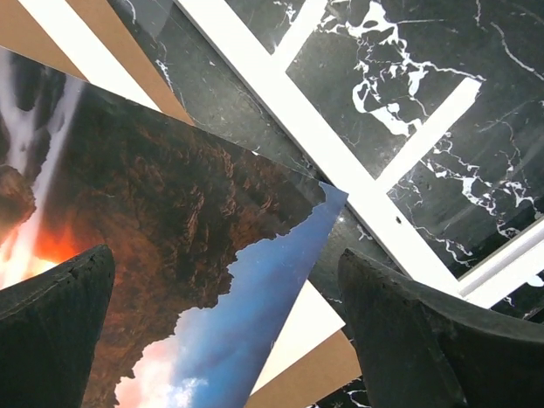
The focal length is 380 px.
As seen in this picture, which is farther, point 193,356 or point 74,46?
point 193,356

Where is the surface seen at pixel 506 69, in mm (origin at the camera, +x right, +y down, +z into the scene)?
(161, -93, 279)

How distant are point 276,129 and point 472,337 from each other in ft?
0.725

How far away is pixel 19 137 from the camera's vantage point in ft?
0.859

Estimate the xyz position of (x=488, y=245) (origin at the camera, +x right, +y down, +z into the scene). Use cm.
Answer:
(15.9, 3.1, 29.5)

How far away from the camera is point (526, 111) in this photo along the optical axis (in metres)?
0.283

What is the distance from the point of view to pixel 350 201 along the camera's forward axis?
26.0cm

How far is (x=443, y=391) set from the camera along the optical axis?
8.0 centimetres

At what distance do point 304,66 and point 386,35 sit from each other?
0.060m

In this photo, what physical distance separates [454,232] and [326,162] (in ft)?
0.379

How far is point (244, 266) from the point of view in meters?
0.280

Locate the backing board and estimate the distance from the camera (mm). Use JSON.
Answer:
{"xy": [308, 379], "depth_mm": 301}

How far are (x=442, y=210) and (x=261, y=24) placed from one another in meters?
0.187

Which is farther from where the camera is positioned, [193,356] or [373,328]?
[193,356]

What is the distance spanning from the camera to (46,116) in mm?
261

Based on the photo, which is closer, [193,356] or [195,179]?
[195,179]

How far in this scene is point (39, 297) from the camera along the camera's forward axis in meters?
0.085

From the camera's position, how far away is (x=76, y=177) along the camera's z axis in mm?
268
